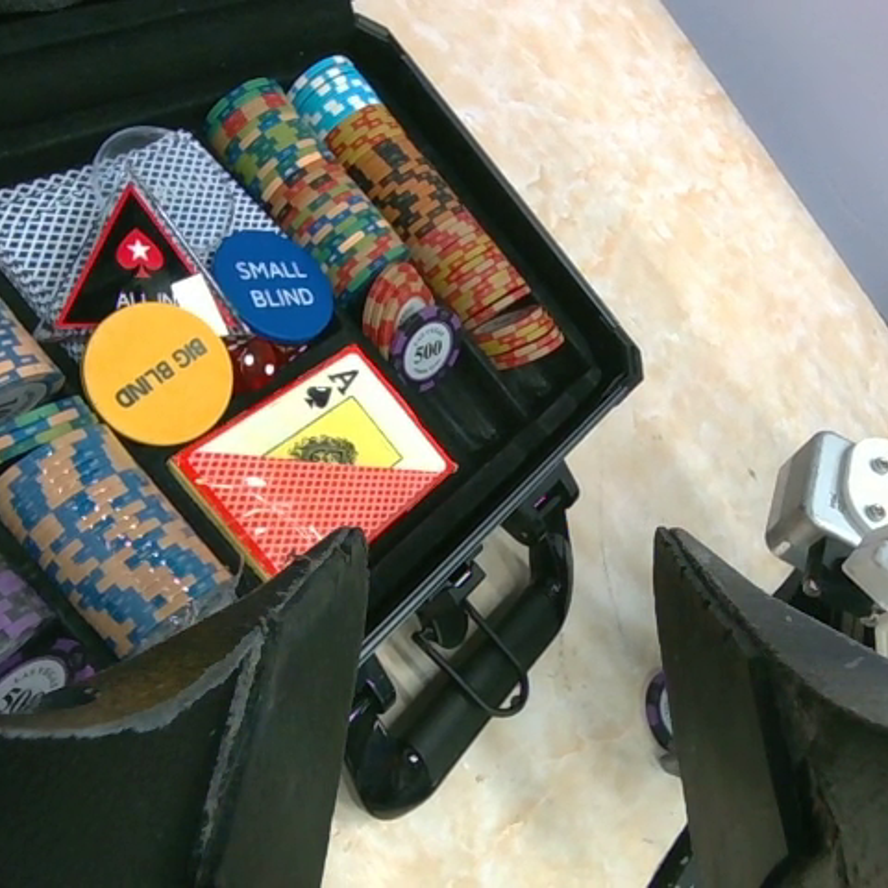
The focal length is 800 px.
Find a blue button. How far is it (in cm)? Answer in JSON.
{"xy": [269, 278], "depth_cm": 30.5}
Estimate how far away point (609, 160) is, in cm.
53.1
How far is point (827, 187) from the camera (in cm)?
72.9
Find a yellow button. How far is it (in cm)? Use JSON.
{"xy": [154, 361], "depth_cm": 26.2}
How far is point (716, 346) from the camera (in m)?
0.519
